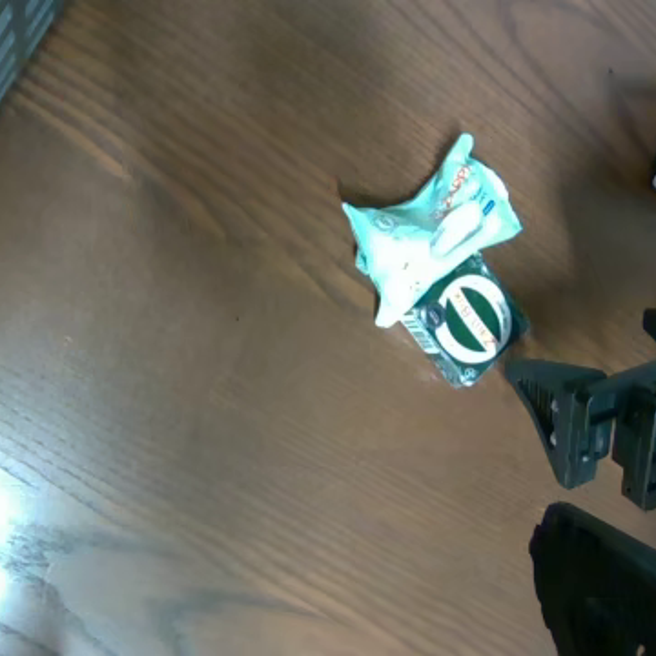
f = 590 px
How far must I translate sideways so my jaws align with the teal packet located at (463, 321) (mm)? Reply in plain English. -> The lateral move that lines the hand up with the teal packet located at (463, 321) is 140 millimeters to the right.
